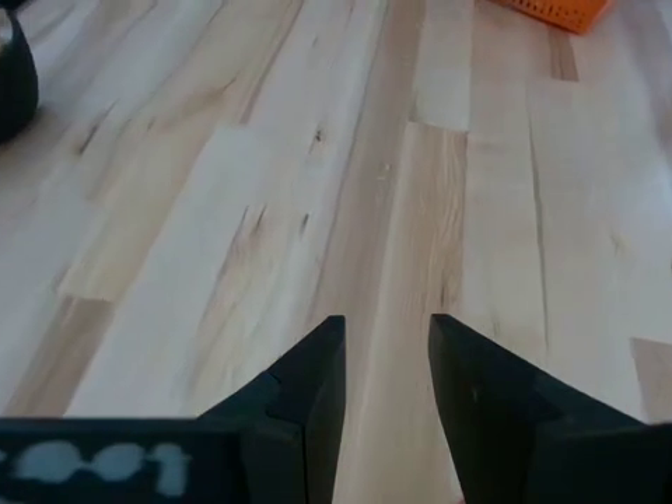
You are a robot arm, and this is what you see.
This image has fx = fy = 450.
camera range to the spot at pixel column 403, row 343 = 8.8 inches.
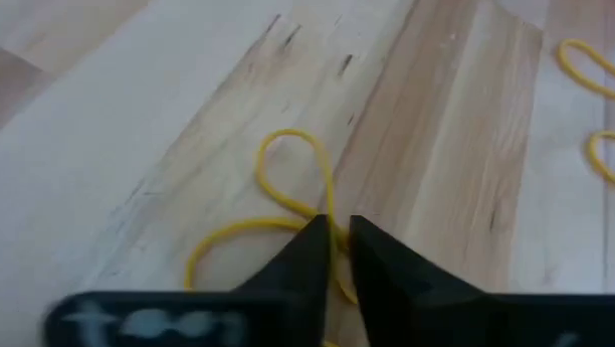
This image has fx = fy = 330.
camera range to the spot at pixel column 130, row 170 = 4.1 inches.
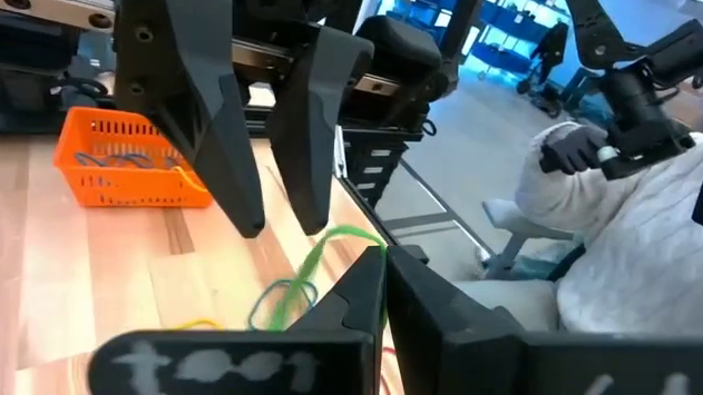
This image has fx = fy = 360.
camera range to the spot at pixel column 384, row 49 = 6.8 inches.
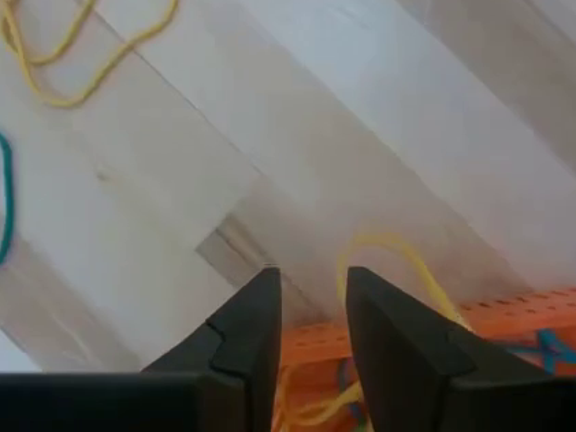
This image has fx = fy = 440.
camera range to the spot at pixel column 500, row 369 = 2.4 inches.
